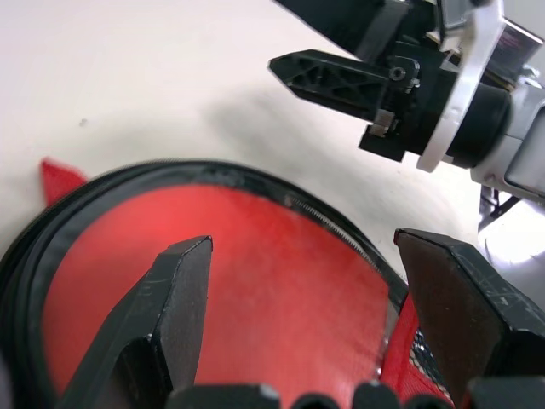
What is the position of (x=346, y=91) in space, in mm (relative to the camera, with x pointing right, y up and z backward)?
(42, 65, -189)

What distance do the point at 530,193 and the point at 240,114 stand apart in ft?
0.720

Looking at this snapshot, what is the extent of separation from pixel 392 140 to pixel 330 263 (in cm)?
7.9

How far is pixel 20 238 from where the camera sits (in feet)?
0.427

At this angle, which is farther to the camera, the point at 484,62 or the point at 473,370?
the point at 484,62

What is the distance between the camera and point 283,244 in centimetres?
18.9

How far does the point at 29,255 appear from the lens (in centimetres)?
12.5

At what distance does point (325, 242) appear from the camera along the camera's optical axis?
0.199m

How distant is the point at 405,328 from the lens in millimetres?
180

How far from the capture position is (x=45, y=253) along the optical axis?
128 millimetres

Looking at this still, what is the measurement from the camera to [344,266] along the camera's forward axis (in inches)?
7.63

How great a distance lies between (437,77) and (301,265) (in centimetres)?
12.2

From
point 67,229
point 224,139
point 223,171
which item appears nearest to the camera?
point 67,229

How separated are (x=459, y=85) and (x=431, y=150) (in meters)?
0.034

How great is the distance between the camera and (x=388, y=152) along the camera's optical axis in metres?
0.197

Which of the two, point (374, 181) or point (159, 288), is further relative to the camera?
point (374, 181)

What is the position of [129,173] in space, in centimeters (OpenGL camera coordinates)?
(-7.3, 1.7, -17.2)

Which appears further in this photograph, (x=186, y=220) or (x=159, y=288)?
(x=186, y=220)

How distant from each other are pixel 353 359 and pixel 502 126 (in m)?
0.141

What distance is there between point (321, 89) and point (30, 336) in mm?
178

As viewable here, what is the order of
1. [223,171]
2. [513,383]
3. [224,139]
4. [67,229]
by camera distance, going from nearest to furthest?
[513,383]
[67,229]
[223,171]
[224,139]

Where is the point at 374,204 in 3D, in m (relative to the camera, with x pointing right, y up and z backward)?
(0.088, 0.002, -0.289)

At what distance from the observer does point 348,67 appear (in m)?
0.182
